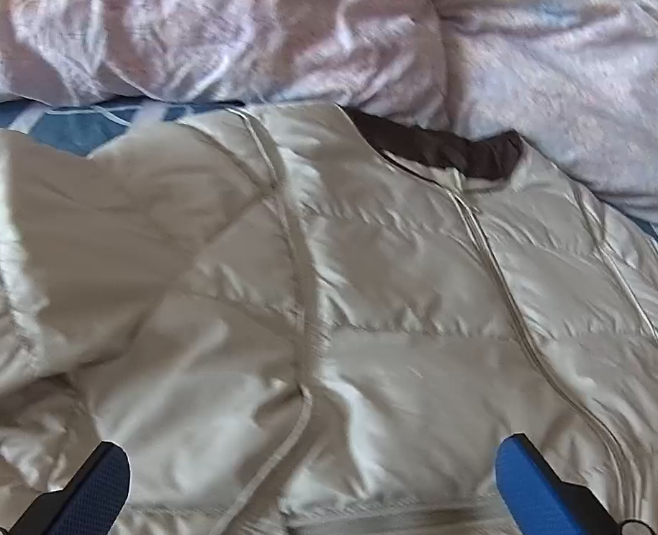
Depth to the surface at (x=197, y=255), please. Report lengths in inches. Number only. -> 8.8
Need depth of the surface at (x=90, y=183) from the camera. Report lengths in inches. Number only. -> 9.5
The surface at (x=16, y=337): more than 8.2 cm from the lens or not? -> Yep
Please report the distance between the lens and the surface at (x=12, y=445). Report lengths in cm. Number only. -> 13.9
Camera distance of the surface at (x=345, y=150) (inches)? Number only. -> 13.2
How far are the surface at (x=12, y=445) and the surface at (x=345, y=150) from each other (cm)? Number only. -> 29.4
